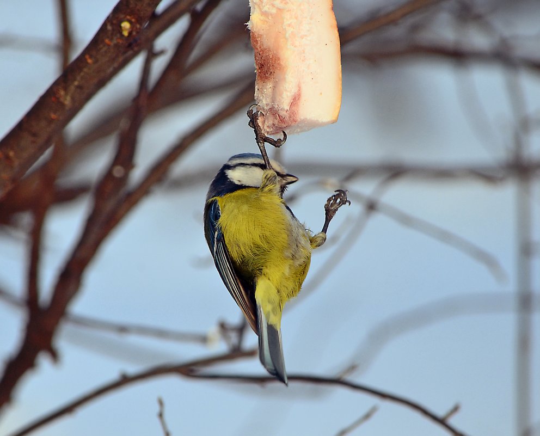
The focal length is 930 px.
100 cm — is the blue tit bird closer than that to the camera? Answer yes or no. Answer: Yes.
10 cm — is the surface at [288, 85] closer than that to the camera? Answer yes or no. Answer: No.
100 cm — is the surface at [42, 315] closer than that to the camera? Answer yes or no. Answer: Yes.
